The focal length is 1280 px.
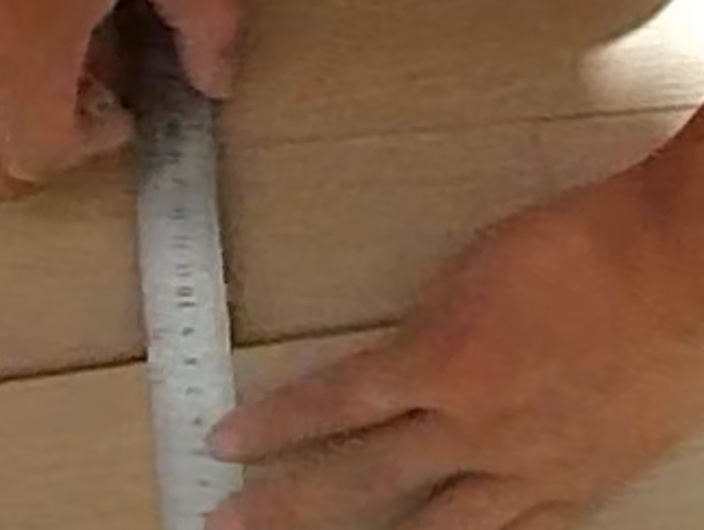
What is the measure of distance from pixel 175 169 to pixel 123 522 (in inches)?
4.67

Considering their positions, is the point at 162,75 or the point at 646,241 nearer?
the point at 646,241

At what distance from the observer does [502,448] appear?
1.248 feet

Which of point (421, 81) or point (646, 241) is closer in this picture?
point (646, 241)

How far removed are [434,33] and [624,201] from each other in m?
0.13

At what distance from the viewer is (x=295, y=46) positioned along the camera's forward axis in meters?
0.47

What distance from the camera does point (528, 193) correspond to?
451 millimetres

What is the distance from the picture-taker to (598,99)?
0.45 m

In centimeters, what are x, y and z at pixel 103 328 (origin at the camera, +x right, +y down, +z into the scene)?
(-8.3, 2.1, 44.7)

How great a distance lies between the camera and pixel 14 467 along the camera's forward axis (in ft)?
1.45

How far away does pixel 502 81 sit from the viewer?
457 millimetres

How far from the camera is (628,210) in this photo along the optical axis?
36.3cm

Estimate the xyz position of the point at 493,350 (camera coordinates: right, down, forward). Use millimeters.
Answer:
(42, 25, 378)

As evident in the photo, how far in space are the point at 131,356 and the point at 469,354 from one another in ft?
0.41

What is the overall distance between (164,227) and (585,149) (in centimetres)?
14.9

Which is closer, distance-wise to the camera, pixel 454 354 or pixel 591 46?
pixel 454 354

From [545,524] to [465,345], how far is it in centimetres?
5.9

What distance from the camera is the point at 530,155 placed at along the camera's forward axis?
45.1 centimetres

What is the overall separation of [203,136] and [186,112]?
1.1 centimetres

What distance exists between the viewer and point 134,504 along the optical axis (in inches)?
17.08

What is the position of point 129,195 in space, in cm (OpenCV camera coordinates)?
(-7.7, -2.5, 45.4)
